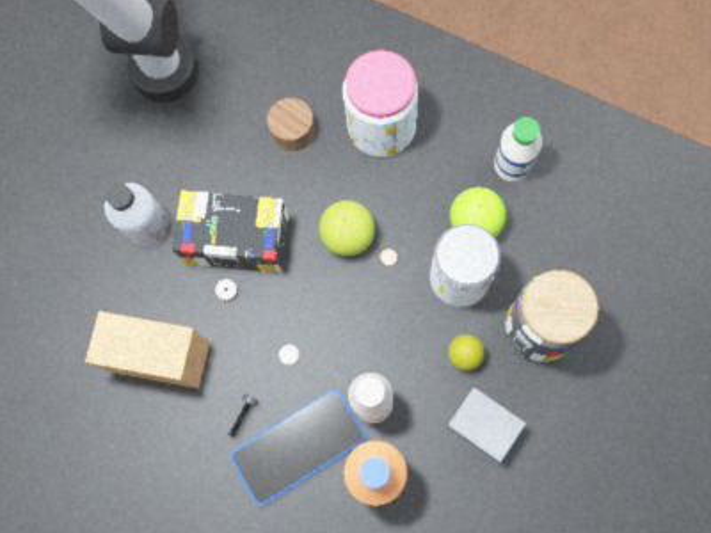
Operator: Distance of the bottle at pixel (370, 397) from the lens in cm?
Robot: That's 84.4 cm.
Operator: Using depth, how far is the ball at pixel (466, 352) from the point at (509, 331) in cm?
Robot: It's about 5.7 cm.
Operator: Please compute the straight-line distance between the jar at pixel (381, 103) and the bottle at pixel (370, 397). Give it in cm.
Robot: It's about 33.6 cm.
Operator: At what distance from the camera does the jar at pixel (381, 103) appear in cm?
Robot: It's 92.9 cm away.
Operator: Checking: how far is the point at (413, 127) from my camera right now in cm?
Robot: Its depth is about 101.0 cm.
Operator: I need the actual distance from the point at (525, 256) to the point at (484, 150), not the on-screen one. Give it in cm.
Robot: Around 15.1 cm, point to point.
